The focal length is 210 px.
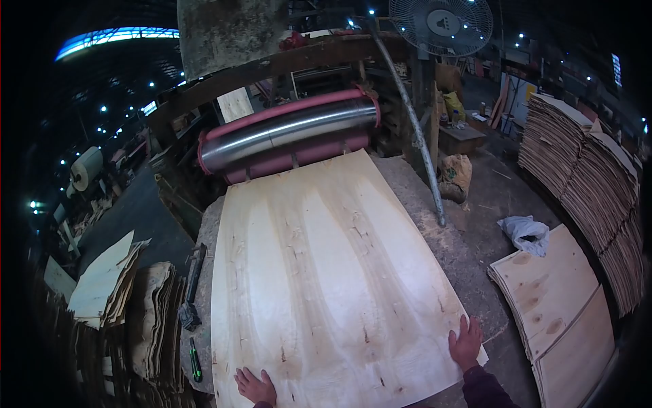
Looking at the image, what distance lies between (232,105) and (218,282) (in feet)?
15.223

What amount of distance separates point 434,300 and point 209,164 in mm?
1314

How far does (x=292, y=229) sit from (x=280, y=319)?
15.63 inches

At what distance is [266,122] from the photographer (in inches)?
44.08

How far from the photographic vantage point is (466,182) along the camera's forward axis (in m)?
1.775

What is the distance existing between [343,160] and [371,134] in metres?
0.491

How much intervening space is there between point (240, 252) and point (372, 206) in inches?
24.48

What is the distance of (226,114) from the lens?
3.895 m

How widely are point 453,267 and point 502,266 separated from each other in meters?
1.042

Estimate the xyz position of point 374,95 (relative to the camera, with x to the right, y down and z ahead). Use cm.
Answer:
(21.3, -68.3, 113.5)

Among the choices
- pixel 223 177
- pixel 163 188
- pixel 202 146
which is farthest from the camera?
pixel 223 177

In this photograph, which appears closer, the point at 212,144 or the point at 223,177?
the point at 212,144

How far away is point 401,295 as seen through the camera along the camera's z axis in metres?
0.608

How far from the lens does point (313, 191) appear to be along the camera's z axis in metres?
1.060

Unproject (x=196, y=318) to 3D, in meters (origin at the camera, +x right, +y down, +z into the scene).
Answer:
(-0.563, 0.440, 0.592)

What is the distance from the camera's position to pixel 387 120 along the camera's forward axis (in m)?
1.350

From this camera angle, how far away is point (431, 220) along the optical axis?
849 millimetres

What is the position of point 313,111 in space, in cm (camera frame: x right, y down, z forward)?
(-14.9, -55.4, 111.7)

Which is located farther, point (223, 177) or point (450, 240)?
point (223, 177)

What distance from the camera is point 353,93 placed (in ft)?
3.968

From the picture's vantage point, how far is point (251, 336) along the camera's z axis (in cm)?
56.4

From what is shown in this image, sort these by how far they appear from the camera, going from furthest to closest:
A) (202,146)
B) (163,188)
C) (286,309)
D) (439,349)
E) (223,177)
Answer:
(223,177)
(202,146)
(163,188)
(286,309)
(439,349)

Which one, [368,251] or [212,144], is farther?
[212,144]
